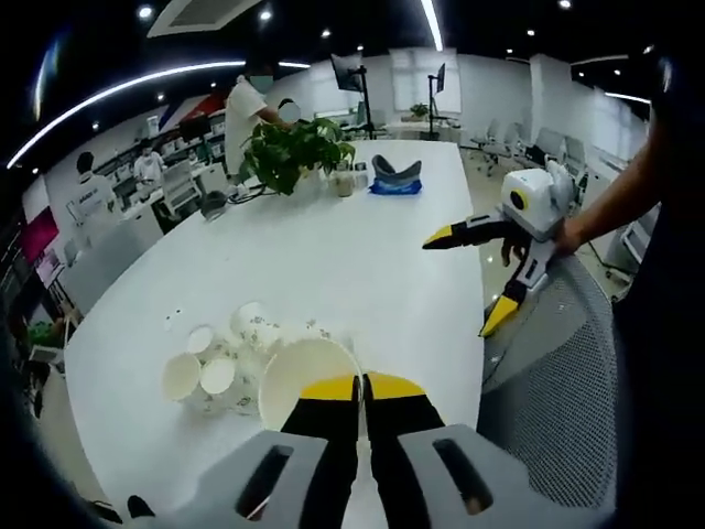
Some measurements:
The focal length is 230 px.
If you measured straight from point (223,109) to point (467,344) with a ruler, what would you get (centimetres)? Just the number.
663.4
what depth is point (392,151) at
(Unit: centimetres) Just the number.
134.5
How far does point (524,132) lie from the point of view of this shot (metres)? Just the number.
2.989
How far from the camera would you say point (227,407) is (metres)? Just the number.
0.210
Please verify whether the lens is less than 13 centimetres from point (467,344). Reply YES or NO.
NO
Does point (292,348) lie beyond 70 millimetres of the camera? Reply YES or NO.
YES
